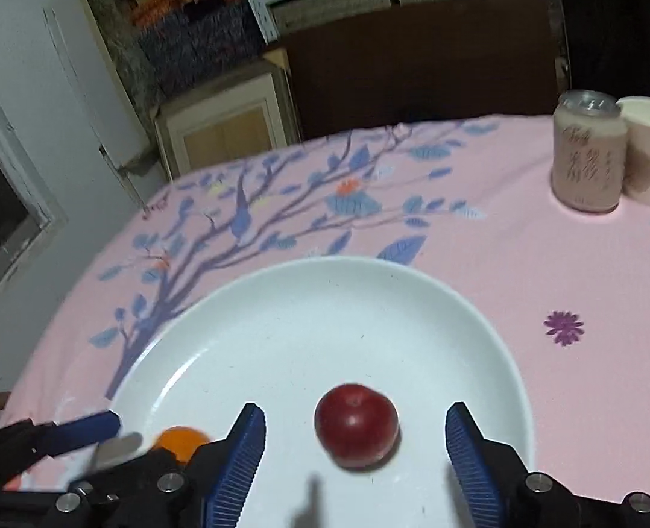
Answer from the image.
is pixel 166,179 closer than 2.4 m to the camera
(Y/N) Y
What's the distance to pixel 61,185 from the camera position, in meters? 1.103 m
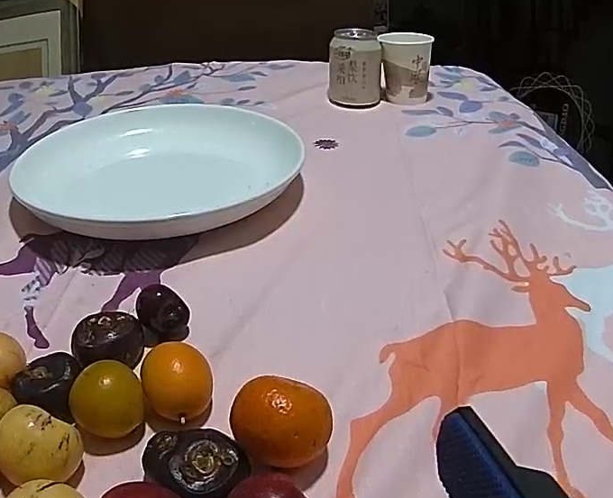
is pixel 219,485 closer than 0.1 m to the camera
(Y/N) N
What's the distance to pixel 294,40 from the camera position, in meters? 1.470 m
